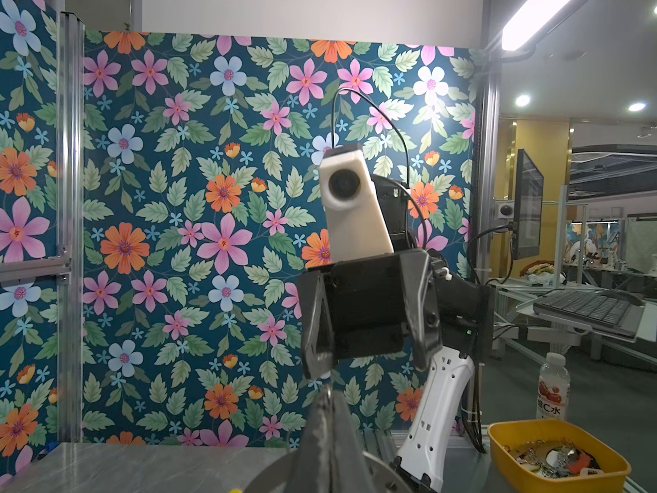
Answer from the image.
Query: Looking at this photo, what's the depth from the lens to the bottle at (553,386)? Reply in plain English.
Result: The image puts the bottle at (553,386) at a depth of 0.740 m.
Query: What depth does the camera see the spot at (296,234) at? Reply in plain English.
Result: The range from the camera to the spot at (296,234) is 0.725 m.
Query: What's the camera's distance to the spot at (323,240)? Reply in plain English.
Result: The distance between the lens and the spot at (323,240) is 0.727 m.
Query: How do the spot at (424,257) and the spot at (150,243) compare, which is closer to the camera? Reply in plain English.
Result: Checking the spot at (424,257) against the spot at (150,243), the one with less depth is the spot at (424,257).
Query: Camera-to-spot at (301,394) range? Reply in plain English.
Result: The distance between the lens and the spot at (301,394) is 0.746 m.
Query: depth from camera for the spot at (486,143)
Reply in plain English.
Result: The depth of the spot at (486,143) is 0.699 m.
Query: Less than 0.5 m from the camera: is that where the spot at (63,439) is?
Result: No
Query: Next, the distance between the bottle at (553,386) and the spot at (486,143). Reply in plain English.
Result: The actual distance between the bottle at (553,386) and the spot at (486,143) is close to 0.622 m.
